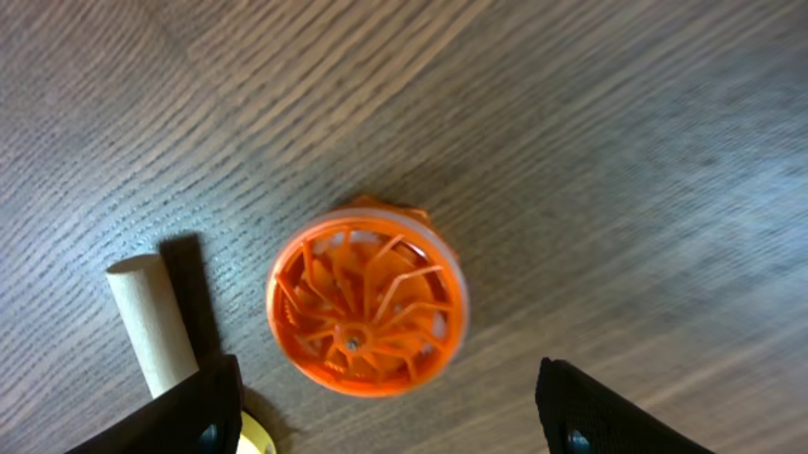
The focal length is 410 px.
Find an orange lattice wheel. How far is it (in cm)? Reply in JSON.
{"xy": [369, 294], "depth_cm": 9.8}
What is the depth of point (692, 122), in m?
0.105
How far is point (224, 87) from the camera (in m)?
0.114
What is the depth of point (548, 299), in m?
0.122
